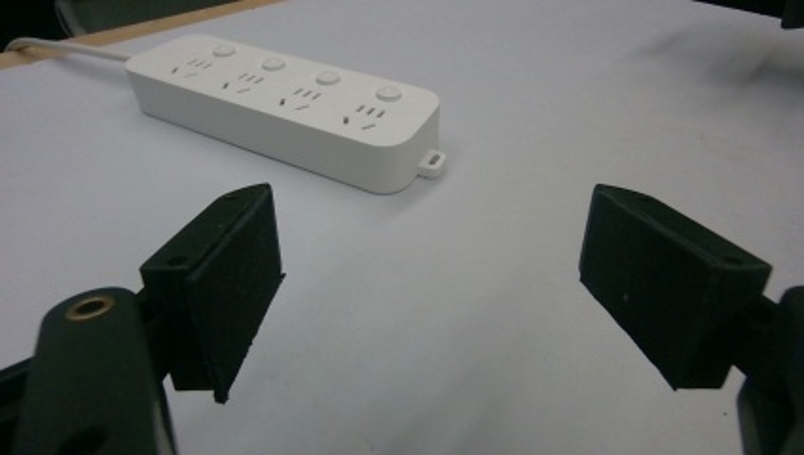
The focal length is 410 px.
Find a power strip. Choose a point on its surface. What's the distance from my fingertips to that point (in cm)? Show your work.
Where the fingertips would meet: at (438, 235), depth ≈ 11.2 cm
Power strip: at (336, 120), depth ≈ 22.3 cm
Ahead = object depth - fingertip depth = 22.3 - 11.2 = 11.1 cm
Right of the fingertips ≈ -4.5 cm
Down from the fingertips ≈ -6.0 cm
Total distance = √(ahead² + right² + down²) = √(11.1² + (-4.5)² + (-6.0)²) = 13.4 cm
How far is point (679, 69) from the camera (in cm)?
35.7
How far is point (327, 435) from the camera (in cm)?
13.9
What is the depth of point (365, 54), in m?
0.360
